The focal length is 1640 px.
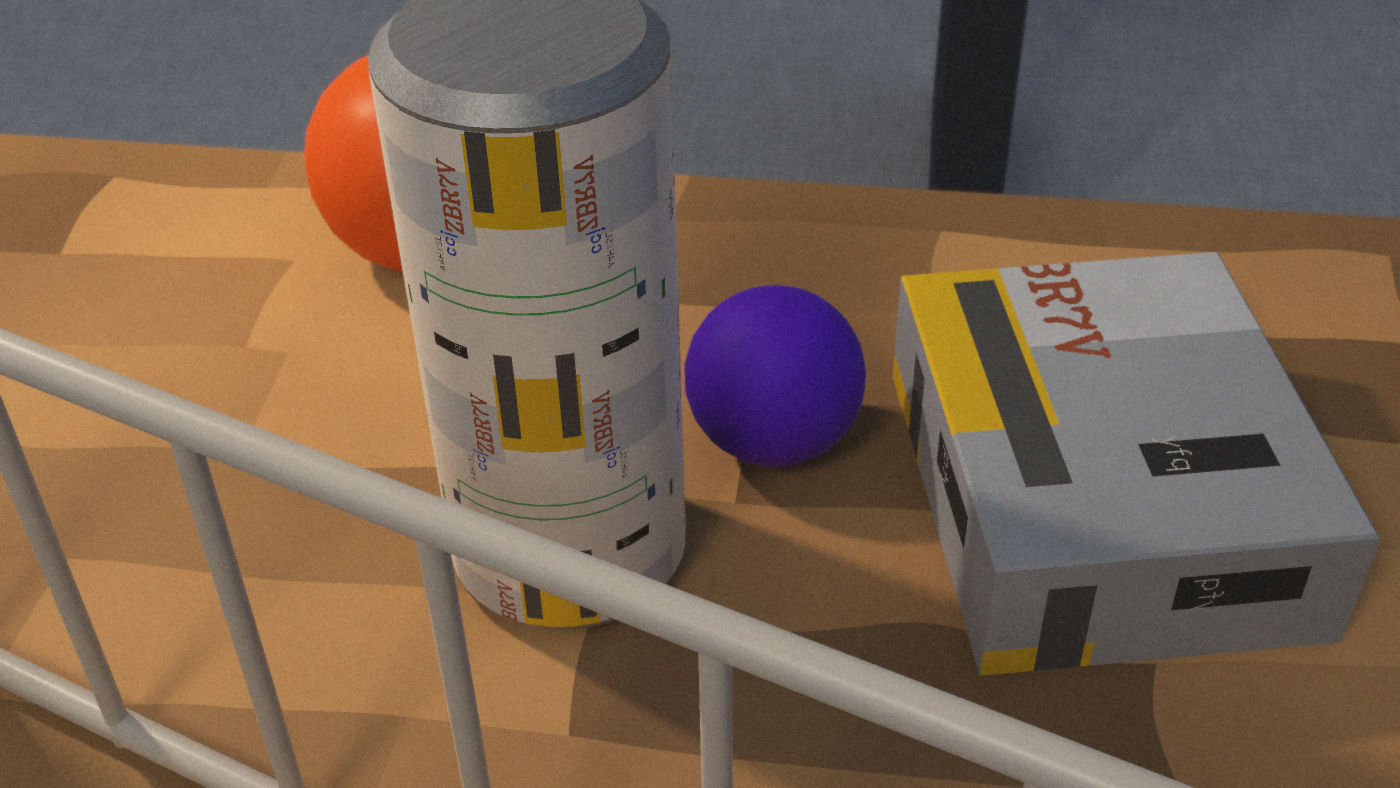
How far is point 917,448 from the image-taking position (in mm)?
392

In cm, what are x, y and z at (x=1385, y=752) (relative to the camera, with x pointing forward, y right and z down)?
(33.0, 13.8, 7.2)

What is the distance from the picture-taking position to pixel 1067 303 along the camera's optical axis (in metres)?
0.385

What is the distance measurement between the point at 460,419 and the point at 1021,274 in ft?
0.489

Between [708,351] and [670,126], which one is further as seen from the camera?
[708,351]

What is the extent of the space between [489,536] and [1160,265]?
226 millimetres

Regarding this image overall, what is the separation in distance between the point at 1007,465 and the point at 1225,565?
0.048 m

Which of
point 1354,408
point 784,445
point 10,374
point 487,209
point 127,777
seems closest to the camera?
point 10,374

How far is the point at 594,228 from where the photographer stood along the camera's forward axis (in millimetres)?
286

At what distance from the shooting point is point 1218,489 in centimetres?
33.9

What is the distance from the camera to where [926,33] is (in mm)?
2197

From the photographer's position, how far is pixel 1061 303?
0.385 m

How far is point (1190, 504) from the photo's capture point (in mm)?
336

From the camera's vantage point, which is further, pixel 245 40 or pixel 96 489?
pixel 245 40

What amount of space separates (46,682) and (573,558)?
0.169 m

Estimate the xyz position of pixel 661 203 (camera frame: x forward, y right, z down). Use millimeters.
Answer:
(297, -7, -35)

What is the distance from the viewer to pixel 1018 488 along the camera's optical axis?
13.38 inches
